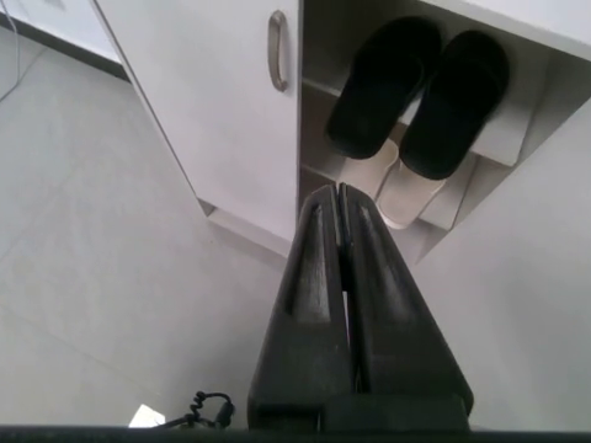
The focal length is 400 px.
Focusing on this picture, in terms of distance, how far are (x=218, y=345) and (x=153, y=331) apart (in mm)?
190

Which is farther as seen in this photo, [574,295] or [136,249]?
[136,249]

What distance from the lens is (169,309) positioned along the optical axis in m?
1.140

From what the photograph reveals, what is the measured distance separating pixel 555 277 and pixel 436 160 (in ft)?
0.702

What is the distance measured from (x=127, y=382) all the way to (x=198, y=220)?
483 millimetres

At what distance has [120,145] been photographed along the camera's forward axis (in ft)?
4.447

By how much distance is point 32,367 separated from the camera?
1.119 m

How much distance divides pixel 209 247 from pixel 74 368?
1.587ft

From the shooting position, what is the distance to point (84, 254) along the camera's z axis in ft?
4.023

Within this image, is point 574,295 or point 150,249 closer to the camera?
point 574,295

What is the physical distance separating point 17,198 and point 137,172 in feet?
1.307

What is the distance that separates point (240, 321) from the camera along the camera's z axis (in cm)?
111.3

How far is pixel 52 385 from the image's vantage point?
1097 millimetres

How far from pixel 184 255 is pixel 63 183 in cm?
49.8

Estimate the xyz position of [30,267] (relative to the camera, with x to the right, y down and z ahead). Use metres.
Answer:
(-0.799, 0.139, 1.227)

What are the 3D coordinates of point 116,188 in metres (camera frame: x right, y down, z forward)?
(-0.574, -0.105, 1.303)

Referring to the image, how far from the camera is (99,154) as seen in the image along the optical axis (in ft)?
4.438

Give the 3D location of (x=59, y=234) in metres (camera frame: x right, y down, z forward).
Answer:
(-0.729, 0.040, 1.259)

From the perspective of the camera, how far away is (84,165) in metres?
1.343

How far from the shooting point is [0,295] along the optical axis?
1.203 meters

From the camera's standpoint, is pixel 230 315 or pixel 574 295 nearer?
pixel 574 295
